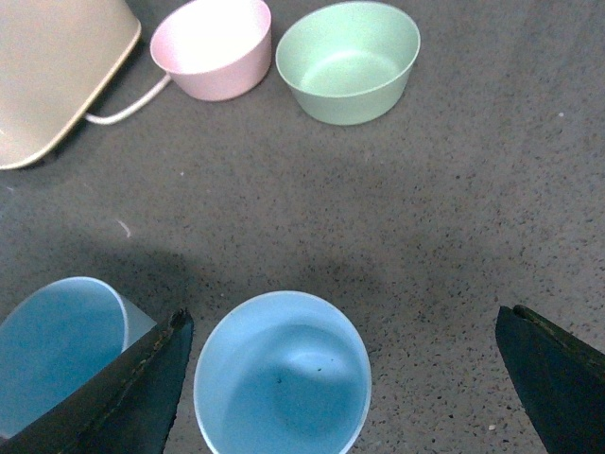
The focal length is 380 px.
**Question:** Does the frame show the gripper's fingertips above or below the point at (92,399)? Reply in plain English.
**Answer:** The gripper's fingertips appear above the point at (92,399) in the frame.

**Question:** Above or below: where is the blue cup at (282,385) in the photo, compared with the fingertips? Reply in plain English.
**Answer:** The blue cup at (282,385) appears below the fingertips in the photo.

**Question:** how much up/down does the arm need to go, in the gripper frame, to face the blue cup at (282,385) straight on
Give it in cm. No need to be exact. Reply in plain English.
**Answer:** Jog 13 centimeters down.

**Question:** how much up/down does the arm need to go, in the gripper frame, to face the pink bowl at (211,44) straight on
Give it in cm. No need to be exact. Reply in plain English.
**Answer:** Jog 4 centimeters up.

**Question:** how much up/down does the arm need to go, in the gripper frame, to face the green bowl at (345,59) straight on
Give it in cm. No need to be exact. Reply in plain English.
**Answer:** Jog 3 centimeters up.

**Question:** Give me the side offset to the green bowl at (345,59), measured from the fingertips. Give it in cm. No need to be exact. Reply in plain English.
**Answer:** From here, 3 centimeters to the right.

